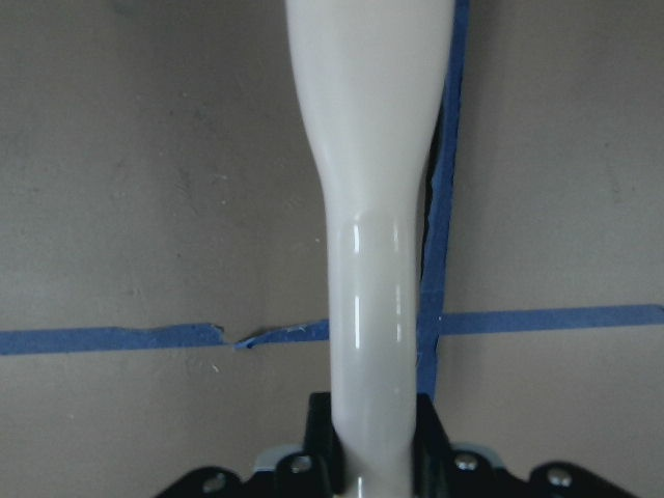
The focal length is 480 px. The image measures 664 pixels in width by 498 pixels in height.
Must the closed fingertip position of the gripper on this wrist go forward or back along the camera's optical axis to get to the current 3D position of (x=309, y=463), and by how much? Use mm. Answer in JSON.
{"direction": "back", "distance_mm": 48}

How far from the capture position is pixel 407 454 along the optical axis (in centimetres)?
12.7

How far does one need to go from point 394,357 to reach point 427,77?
0.07m

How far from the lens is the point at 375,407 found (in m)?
0.12

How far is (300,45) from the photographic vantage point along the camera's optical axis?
11.6cm

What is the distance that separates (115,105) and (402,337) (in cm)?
12.0

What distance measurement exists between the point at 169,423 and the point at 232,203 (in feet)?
0.32

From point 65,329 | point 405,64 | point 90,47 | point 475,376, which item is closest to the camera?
point 405,64

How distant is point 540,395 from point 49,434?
0.21m

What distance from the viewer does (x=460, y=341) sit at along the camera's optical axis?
20.2 centimetres

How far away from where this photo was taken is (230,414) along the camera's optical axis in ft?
0.66

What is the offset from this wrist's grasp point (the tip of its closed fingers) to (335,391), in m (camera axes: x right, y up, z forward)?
(-0.011, 0.021, -0.031)

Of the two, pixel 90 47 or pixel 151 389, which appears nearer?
pixel 90 47

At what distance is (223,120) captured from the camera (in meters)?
0.16

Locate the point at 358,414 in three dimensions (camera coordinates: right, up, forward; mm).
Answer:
(5, -44, 124)

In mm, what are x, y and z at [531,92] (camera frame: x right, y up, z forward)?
(70, 55, 173)

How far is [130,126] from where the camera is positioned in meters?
0.16

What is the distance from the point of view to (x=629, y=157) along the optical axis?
18.6cm

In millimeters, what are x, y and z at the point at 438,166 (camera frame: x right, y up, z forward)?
(37, 29, 177)

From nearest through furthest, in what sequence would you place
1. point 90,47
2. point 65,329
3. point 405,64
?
point 405,64, point 90,47, point 65,329

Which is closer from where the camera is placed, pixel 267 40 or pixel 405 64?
pixel 405 64

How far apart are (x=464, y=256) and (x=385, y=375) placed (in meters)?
0.08

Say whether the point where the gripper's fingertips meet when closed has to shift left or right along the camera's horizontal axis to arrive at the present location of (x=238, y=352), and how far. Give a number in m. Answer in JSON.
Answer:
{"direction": "left", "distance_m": 0.051}

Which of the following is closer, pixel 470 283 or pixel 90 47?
pixel 90 47

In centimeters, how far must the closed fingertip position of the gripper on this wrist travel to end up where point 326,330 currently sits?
4.5

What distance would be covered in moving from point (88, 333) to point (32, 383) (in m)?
0.03

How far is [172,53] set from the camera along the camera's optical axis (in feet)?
0.51
